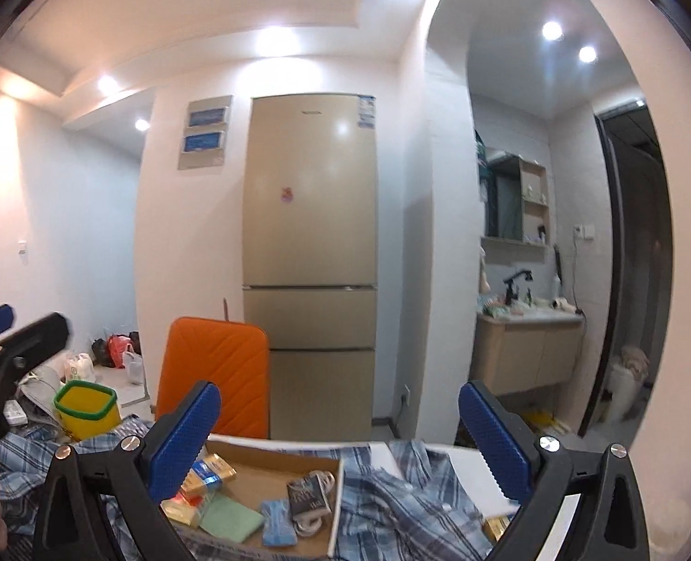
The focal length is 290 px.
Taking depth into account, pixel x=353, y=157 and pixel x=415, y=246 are 57 cm apart.
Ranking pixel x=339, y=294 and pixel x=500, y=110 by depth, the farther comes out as pixel x=500, y=110.
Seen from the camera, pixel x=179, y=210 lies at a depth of 148 cm.
